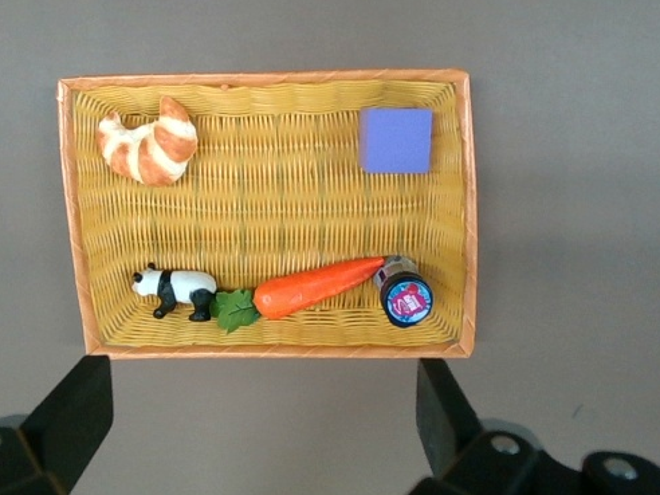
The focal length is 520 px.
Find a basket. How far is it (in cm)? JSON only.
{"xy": [272, 199], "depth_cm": 56.2}
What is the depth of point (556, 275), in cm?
56.9
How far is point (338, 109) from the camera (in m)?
0.54
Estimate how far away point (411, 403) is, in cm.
59.0
